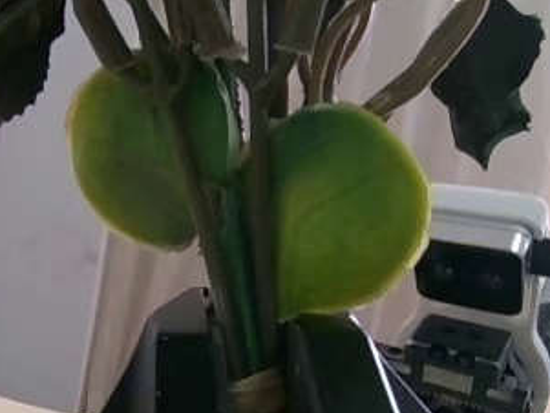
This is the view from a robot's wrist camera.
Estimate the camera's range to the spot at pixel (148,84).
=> about 8.5cm
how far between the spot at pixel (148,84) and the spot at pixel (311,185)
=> about 2.2cm
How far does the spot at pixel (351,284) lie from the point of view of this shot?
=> about 8.5cm
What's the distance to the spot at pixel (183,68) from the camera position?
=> about 8.2cm
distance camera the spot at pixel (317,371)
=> about 7.5cm
